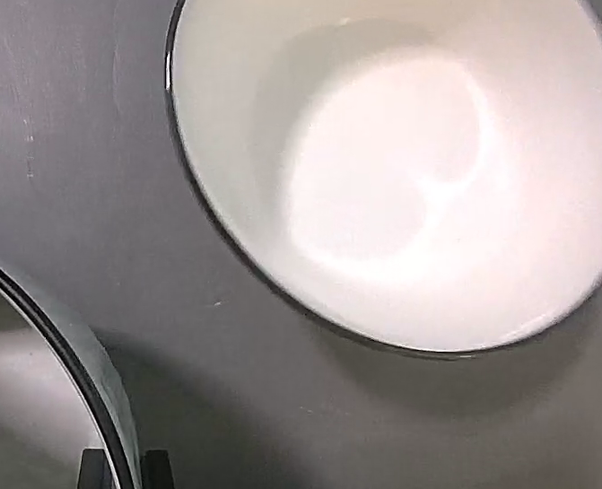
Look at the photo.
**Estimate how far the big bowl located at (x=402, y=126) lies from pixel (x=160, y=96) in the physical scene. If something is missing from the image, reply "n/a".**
7.4 cm

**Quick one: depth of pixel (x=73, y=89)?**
16.3 cm

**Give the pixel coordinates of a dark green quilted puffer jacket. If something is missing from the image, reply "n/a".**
n/a

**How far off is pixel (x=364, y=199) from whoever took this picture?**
15.9 cm

